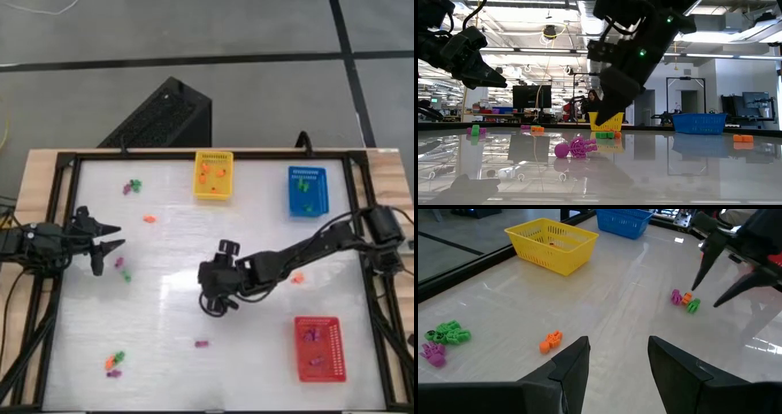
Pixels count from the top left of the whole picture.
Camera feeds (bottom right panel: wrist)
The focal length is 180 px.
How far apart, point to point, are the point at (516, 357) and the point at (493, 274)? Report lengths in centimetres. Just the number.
20.1
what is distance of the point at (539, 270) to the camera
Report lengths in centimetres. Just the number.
37.2
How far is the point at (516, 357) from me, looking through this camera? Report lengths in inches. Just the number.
8.6
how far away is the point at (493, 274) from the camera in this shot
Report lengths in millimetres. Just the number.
341
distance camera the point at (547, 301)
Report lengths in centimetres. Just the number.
30.5
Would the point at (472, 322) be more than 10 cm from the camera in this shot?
Yep.
